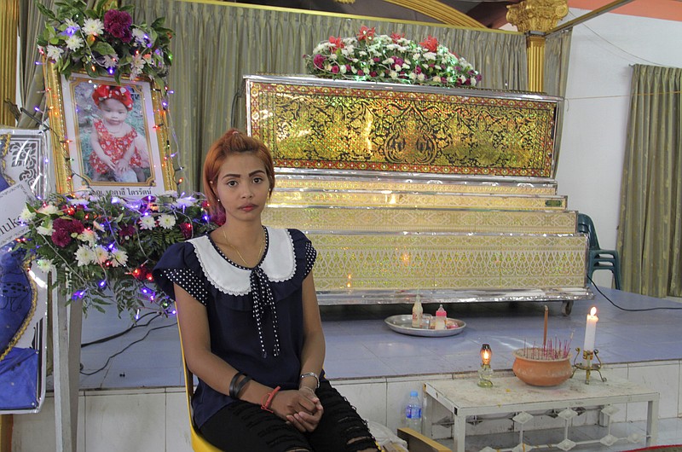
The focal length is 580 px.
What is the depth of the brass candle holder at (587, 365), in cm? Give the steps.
Edge pixels: (587, 350), (587, 384)
True size ≈ 16.1 cm
Apparent size = 384 - 350 = 34 px
Depth = focal length × true size / apparent size = 580 × 16.1 / 34 = 274.6 cm
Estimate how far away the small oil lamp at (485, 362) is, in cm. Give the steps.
Edge pixels: (485, 343), (485, 387)
True size ≈ 20.6 cm
Apparent size = 387 - 343 = 44 px
Depth = focal length × true size / apparent size = 580 × 20.6 / 44 = 271.5 cm
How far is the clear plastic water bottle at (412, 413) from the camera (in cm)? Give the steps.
Edge pixels: (412, 390), (414, 430)
True size ≈ 18.8 cm
Apparent size = √((414 - 412)² + (430 - 390)²) = 40 px
Depth = focal length × true size / apparent size = 580 × 18.8 / 40 = 272.6 cm
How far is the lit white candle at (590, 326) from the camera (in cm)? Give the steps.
Edge pixels: (593, 306), (587, 351)
True size ≈ 21.0 cm
Apparent size = √((593 - 587)² + (351 - 306)²) = 45 px
Depth = focal length × true size / apparent size = 580 × 21.0 / 45 = 270.7 cm
